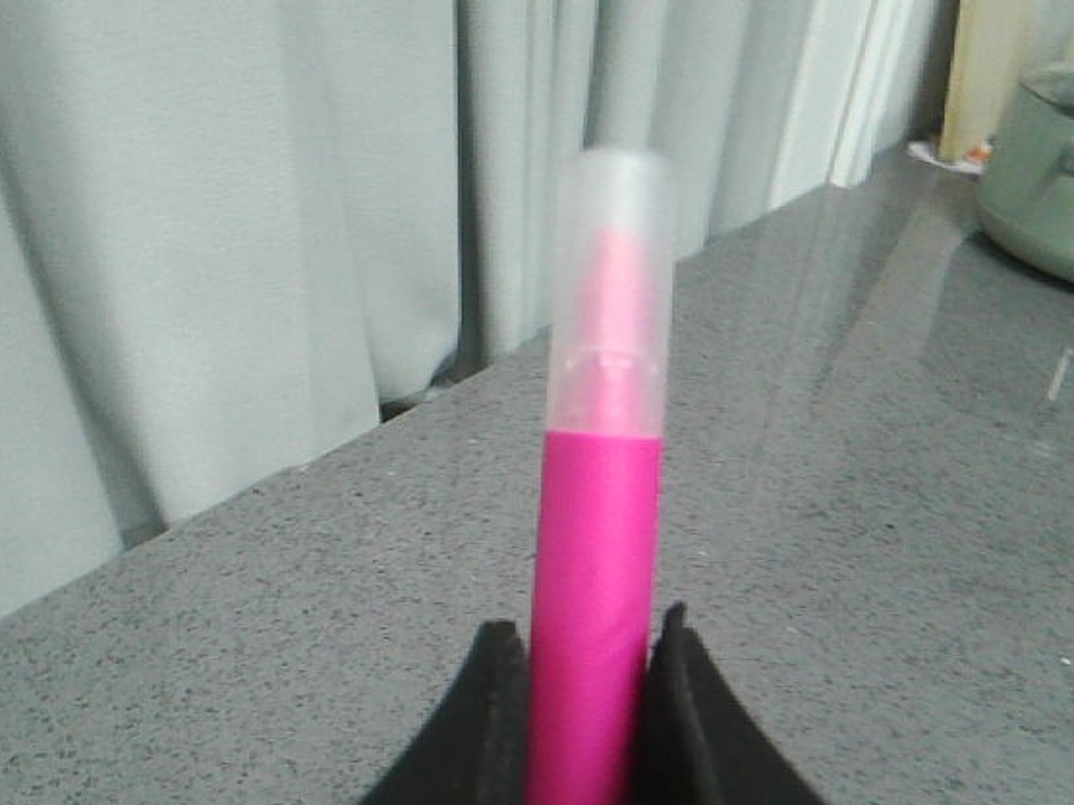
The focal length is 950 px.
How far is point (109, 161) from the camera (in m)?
0.354
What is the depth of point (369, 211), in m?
0.510
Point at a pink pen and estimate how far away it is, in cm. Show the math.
Location: (617, 197)
Opposite edges: (540, 536), (655, 544)
Apparent size = √((655 - 540)² + (544 - 536)²) = 115 px
Real size ≈ 1.3 cm
Depth = focal length · real size / apparent size = 950 · 1.3 / 115 = 10.7 cm
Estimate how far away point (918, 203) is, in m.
0.946
